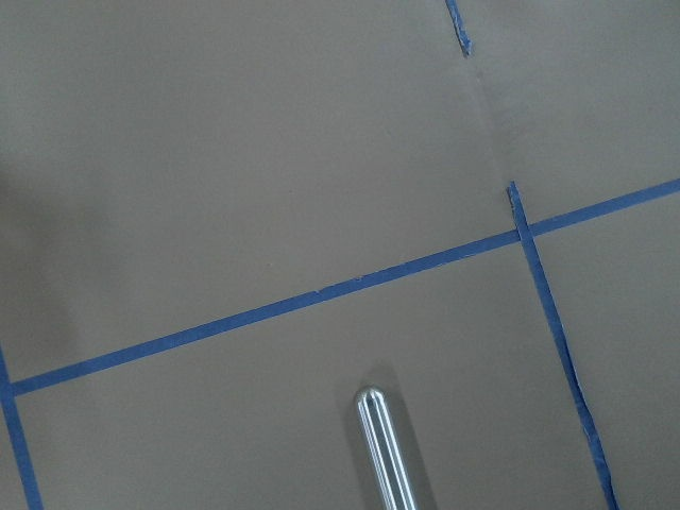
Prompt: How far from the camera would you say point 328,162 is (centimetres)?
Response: roughly 37.8 cm

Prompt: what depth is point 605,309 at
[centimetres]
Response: roughly 38.0 cm

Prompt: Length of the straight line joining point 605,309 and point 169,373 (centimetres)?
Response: roughly 33.1 cm

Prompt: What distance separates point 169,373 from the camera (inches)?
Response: roughly 14.1 in

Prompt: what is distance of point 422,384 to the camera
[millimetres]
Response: roughly 368 mm

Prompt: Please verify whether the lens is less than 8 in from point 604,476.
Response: no

